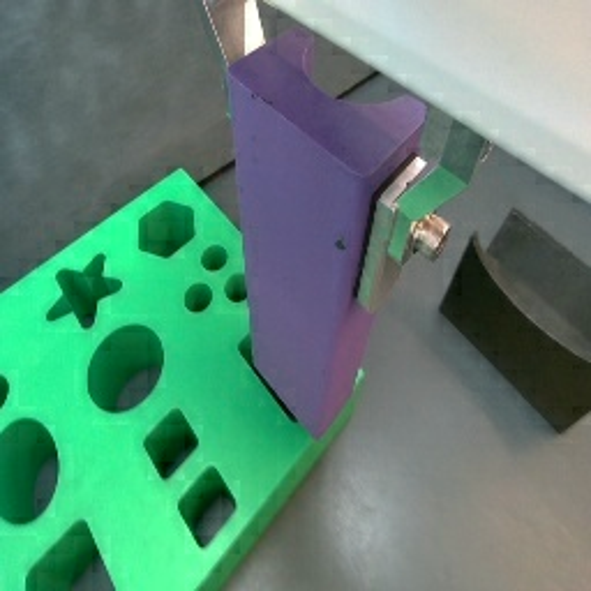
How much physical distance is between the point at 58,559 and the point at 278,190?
0.692ft

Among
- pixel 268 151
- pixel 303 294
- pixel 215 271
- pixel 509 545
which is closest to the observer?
pixel 268 151

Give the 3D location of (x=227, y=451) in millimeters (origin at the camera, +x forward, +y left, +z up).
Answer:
(226, 38, -72)

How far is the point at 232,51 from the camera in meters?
0.127

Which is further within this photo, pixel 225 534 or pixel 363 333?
pixel 225 534

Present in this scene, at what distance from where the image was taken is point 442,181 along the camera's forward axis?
0.098 meters

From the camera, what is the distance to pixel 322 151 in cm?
10.6

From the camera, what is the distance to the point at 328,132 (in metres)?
0.109

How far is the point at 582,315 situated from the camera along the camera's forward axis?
317mm

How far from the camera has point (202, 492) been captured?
0.232 metres

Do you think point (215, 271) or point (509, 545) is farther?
point (215, 271)

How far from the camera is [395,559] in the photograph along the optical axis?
0.797ft

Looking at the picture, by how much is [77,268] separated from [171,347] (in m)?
0.103

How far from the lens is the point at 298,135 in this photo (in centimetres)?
11.0

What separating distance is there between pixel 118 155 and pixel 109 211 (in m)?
0.043

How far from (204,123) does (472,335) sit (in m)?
0.316

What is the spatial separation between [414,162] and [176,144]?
1.081 ft

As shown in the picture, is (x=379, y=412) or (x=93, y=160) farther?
(x=93, y=160)

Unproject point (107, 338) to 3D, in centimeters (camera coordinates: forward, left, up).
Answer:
(26.3, 13.3, -2.2)

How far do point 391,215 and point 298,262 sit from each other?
44 millimetres

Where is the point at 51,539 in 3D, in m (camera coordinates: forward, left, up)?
(0.202, 0.134, -0.102)

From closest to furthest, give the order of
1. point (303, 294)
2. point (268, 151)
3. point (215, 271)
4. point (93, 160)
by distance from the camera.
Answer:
point (268, 151), point (303, 294), point (215, 271), point (93, 160)

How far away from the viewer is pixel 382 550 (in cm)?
24.5
